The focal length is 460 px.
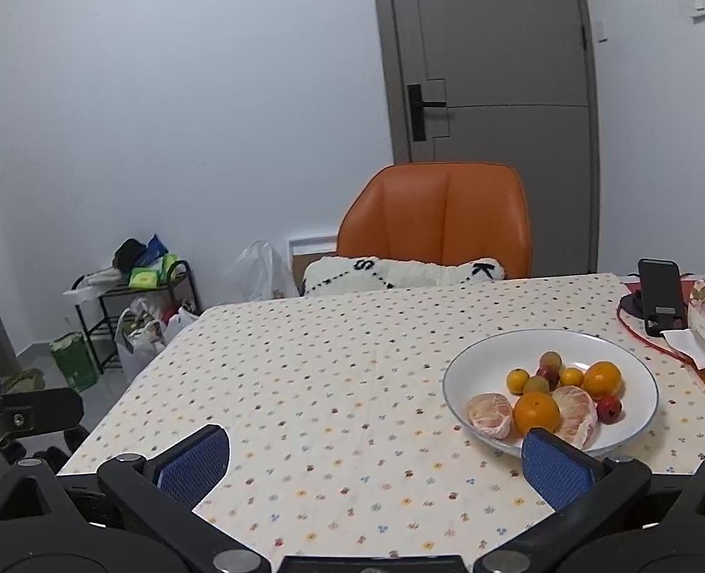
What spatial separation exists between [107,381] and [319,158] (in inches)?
59.77

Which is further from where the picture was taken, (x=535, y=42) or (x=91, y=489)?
(x=535, y=42)

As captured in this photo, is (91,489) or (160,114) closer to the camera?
(91,489)

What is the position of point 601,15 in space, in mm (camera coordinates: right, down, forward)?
(960, -1099, 1387)

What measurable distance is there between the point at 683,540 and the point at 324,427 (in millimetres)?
412

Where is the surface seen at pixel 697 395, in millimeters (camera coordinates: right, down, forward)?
(355, 106, 364)

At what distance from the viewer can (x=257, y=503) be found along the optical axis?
34.9 cm

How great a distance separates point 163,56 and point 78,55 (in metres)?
0.53

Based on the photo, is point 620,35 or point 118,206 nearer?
point 620,35

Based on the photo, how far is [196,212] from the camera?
2.03m

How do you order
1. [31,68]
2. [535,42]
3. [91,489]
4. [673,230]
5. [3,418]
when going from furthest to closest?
[31,68]
[535,42]
[673,230]
[3,418]
[91,489]

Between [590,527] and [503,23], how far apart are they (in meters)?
1.97

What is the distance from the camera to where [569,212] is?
6.016ft

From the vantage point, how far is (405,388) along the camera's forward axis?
484 mm

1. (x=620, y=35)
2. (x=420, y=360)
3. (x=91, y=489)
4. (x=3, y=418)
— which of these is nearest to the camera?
(x=91, y=489)

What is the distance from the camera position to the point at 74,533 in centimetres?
5.3

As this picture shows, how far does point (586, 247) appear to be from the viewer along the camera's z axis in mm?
1876

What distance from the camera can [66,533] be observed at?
0.05 metres

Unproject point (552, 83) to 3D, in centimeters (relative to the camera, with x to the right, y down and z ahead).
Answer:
(81.6, -85.9, 164.3)

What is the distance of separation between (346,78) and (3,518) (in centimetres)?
192.5

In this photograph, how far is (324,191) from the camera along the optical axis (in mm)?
1943

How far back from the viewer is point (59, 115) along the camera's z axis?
1.90 metres

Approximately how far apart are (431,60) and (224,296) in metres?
1.42
